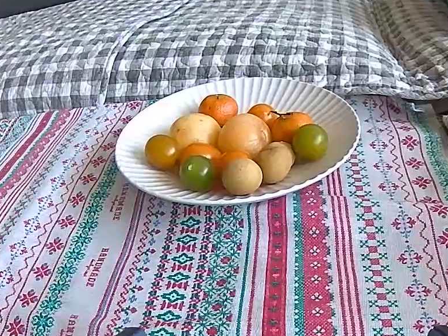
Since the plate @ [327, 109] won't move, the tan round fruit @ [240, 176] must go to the right in the image to meet it.
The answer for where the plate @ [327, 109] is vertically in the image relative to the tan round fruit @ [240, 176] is up.
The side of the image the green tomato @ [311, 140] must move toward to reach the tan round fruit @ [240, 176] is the left.
